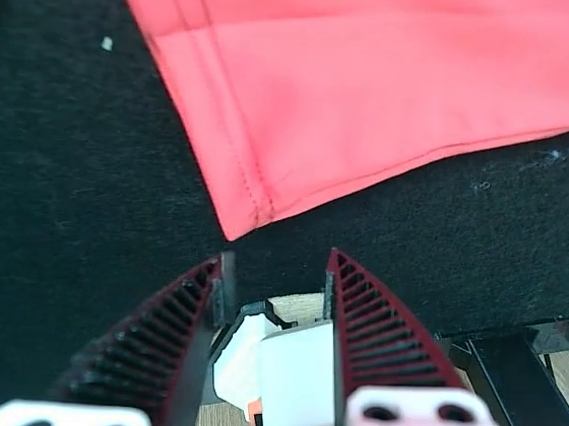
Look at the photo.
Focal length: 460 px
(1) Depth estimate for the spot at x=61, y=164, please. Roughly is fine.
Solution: Roughly 17 centimeters.
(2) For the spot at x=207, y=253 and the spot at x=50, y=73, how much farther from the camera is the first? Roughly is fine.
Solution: Roughly 6 centimeters.
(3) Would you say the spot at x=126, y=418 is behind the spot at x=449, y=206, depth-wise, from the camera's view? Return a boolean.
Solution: False
